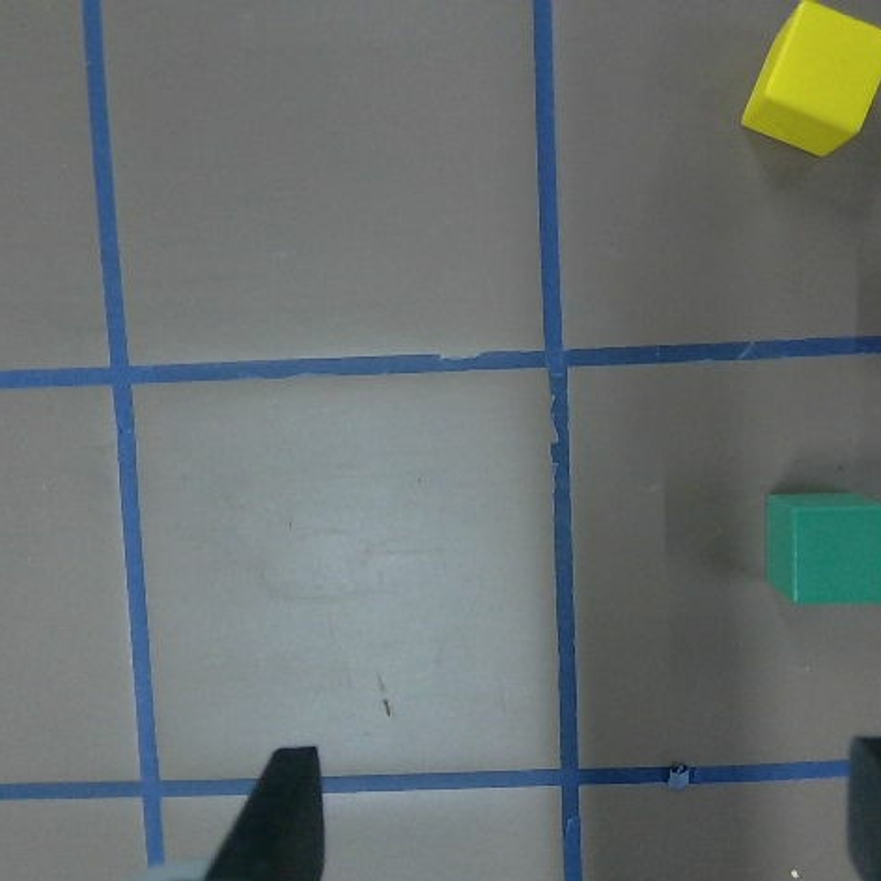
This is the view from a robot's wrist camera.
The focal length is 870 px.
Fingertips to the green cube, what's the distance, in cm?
30.4cm.
